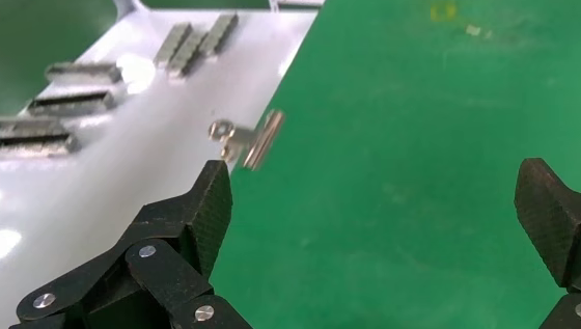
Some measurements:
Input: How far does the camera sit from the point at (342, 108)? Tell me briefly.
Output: 453mm or so.
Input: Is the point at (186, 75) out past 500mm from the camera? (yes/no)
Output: yes
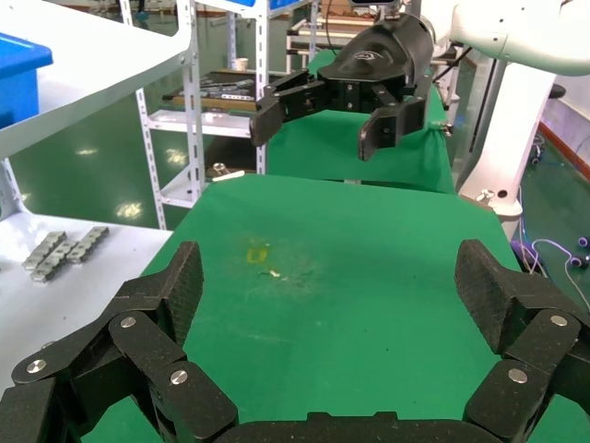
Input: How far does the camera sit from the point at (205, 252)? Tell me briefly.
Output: 668mm or so.
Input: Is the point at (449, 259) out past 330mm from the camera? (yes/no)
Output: yes
